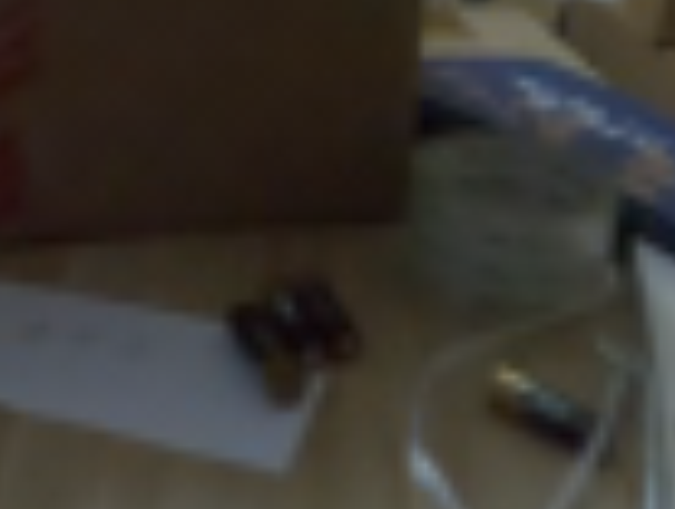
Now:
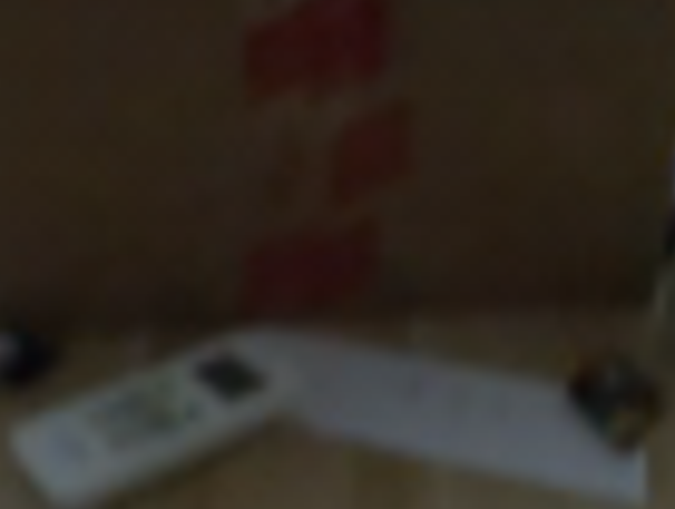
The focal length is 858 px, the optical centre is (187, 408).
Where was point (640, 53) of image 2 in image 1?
out of view
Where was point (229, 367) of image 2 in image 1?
out of view
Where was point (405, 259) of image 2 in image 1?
[60, 178]
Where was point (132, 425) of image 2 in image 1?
out of view
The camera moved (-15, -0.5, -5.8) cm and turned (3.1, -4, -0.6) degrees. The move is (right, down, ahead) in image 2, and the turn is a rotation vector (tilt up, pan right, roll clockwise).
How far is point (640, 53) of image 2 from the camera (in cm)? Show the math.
Same point in image 1: out of view, so can't triangulate
Estimated depth ≈ 37.8 cm
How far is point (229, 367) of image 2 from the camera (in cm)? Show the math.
Same point in image 1: out of view, so can't triangulate
Estimated depth ≈ 41.4 cm
